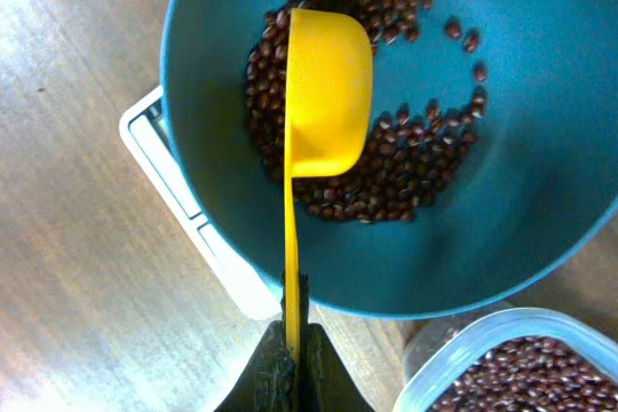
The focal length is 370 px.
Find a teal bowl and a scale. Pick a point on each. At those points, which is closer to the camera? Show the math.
Teal bowl: at (572, 53), depth: about 14.8 cm
Scale: at (142, 125), depth: about 21.6 cm
Depths: 14.8 < 21.6
Closer to the camera: teal bowl
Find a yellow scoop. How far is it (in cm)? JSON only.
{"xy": [331, 57], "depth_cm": 12.5}
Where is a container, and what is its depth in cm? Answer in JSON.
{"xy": [512, 324], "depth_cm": 17.4}
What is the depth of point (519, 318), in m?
0.176
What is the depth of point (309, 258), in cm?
17.5
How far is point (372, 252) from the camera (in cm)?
18.9
